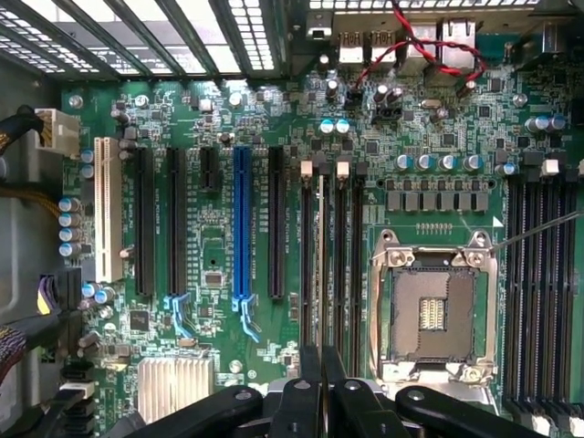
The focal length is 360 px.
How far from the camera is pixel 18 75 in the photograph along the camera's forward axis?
200mm

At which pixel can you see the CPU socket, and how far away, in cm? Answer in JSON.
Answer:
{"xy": [433, 310], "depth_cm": 21.8}

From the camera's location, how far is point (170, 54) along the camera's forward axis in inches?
7.46

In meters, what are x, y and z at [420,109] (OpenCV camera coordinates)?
(0.078, -0.069, 0.216)

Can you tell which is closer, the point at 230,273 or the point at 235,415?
the point at 235,415

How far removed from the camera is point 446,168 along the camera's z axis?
0.687ft

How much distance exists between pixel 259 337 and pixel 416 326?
0.097 metres

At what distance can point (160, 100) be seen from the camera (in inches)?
8.73

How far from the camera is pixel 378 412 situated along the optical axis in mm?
83

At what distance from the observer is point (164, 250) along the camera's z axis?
0.734 ft

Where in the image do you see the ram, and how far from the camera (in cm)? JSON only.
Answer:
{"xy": [320, 255], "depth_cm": 21.4}

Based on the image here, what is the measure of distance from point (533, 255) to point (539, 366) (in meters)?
0.069

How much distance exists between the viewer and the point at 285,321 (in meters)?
0.223

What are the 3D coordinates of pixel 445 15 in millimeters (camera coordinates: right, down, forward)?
(79, -105, 181)

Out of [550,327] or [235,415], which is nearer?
[235,415]

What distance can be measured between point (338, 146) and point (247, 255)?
0.086m

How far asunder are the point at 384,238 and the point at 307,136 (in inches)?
3.08

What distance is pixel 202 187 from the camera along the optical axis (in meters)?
0.215
